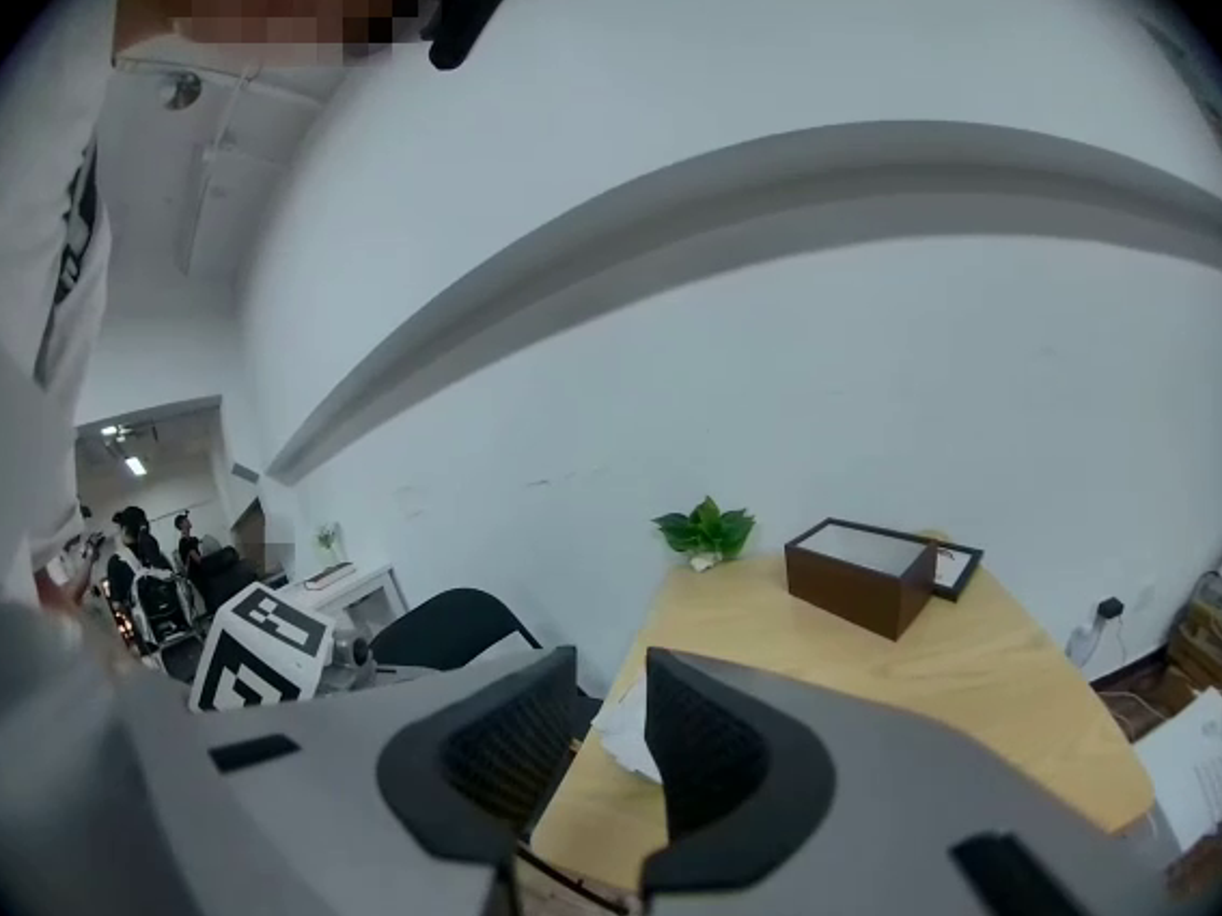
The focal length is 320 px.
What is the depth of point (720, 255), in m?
0.555
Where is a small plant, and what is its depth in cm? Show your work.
Location: (712, 535)
Edges: (673, 547), (752, 516)
Apparent span = √((752 − 673)² + (547 − 516)²) = 85 px
Actual span ≈ 18.5 cm
Distance from the camera = focal length × actual span / apparent span = 320 × 18.5 / 85 = 69.6 cm
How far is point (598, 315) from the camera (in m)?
0.689
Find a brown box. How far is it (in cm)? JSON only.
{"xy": [878, 585], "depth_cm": 34.9}
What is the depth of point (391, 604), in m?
1.332
